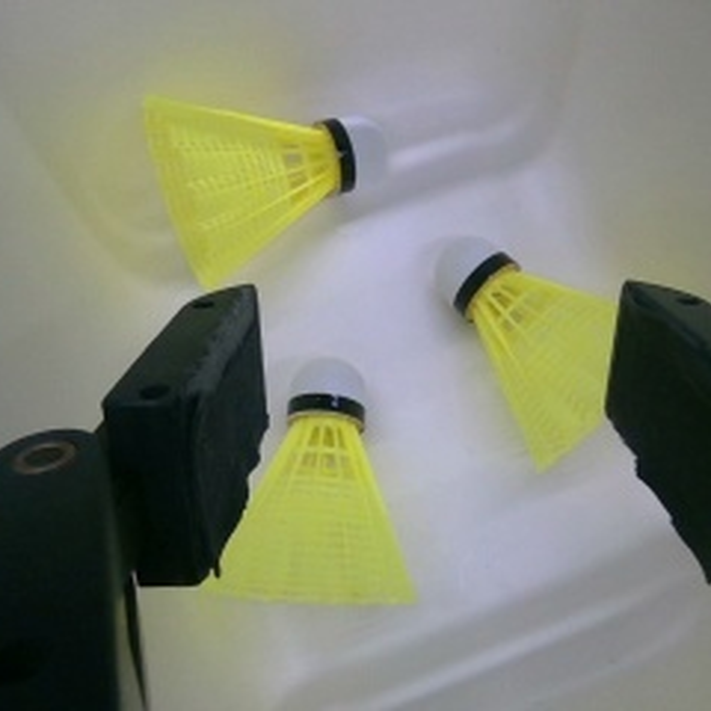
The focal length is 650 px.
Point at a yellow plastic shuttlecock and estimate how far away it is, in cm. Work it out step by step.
Location: (312, 552)
Edges: (309, 365), (309, 599)
Apparent size = 599 − 365 = 234 px
Real size ≈ 7.7 cm
Depth = focal length × real size / apparent size = 650 × 7.7 / 234 = 21.4 cm
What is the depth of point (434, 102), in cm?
24.9
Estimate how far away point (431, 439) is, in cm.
23.4
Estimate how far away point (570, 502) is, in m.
0.233
